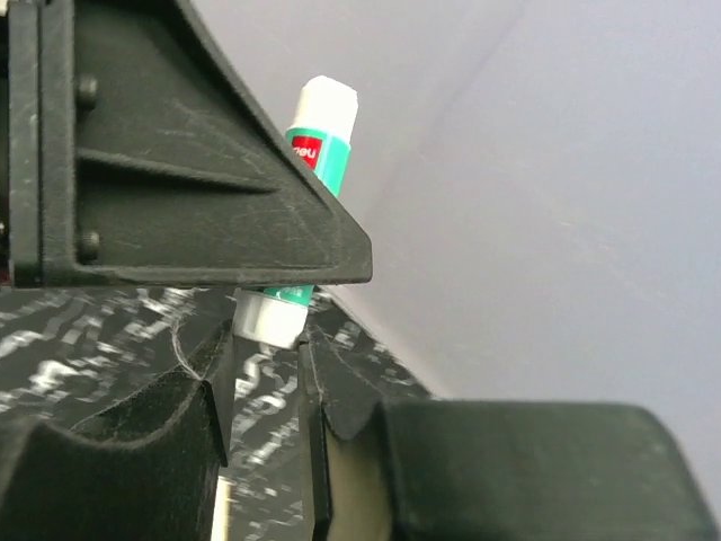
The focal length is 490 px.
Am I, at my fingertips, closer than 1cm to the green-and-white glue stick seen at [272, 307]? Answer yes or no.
No

